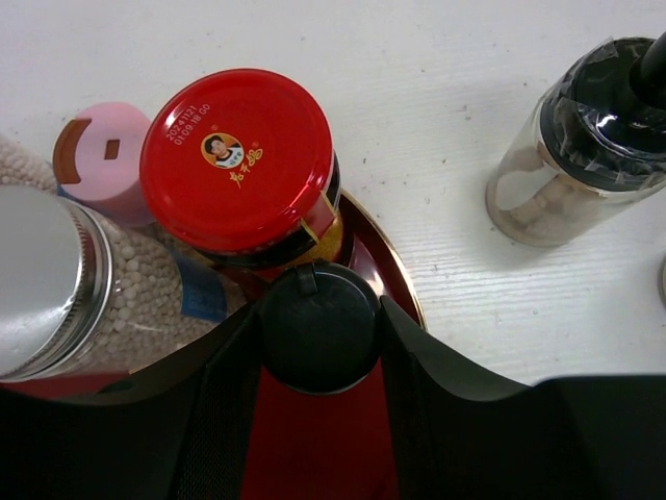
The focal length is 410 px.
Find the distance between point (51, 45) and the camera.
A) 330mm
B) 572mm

A) 330mm

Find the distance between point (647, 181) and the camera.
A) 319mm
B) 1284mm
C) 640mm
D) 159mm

D) 159mm

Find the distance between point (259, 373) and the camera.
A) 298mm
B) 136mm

B) 136mm

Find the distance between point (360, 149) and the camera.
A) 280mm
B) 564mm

A) 280mm

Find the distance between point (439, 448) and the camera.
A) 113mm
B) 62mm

B) 62mm

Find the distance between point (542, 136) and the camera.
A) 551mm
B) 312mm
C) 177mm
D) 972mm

C) 177mm

